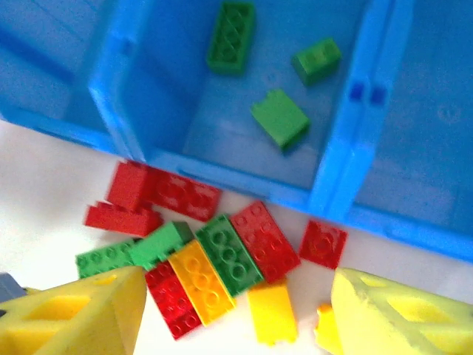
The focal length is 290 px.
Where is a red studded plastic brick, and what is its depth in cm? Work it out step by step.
Position in the image: (271, 251)
Edge pixels: (245, 209), (285, 273)
Apparent size = √((285 - 245)² + (273 - 209)²) = 75 px
Actual size ≈ 6.1 cm
Depth = focal length × actual size / apparent size = 290 × 6.1 / 75 = 23.6 cm
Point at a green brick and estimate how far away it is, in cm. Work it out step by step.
Position in the image: (225, 251)
Edge pixels: (208, 222), (248, 288)
Apparent size = √((248 - 208)² + (288 - 222)²) = 77 px
Actual size ≈ 6.3 cm
Depth = focal length × actual size / apparent size = 290 × 6.3 / 77 = 23.7 cm
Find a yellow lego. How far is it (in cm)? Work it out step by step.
Position in the image: (208, 293)
Edge pixels: (180, 250), (221, 316)
Apparent size = √((221 - 180)² + (316 - 250)²) = 78 px
Actual size ≈ 6.4 cm
Depth = focal length × actual size / apparent size = 290 × 6.4 / 78 = 23.8 cm
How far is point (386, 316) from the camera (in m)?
0.063
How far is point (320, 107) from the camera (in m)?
0.259
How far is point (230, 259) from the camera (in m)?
0.243
